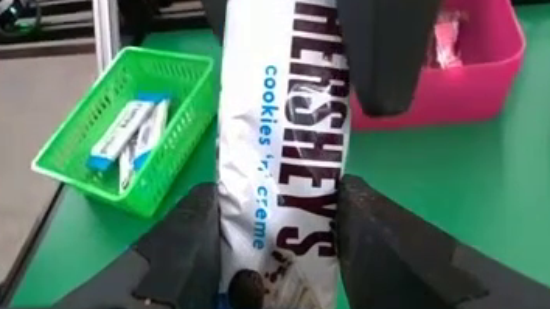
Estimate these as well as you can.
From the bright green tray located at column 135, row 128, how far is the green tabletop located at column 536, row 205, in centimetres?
approximately 32 centimetres
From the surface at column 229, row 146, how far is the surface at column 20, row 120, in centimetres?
approximately 206 centimetres
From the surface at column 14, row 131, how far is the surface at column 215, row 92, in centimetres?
approximately 172 centimetres
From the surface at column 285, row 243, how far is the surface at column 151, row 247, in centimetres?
approximately 4 centimetres
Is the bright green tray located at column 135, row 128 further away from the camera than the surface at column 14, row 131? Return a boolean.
false
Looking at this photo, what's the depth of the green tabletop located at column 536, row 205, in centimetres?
approximately 35 centimetres
